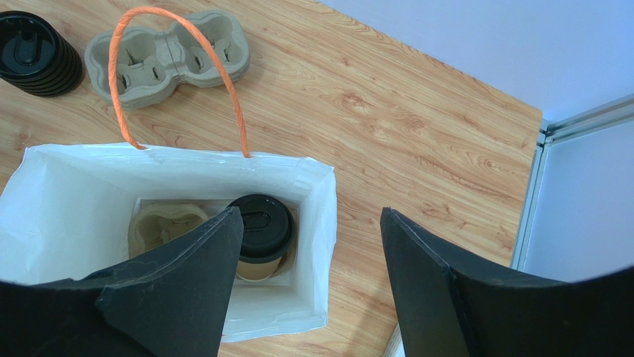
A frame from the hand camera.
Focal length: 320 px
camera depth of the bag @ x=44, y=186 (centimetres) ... 22.1
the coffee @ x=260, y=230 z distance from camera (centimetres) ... 36.6
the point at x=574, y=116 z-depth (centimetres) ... 60.0
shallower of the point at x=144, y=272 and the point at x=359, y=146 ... point at x=144, y=272
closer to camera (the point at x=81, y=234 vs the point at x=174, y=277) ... point at x=174, y=277
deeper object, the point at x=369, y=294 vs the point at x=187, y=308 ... point at x=369, y=294
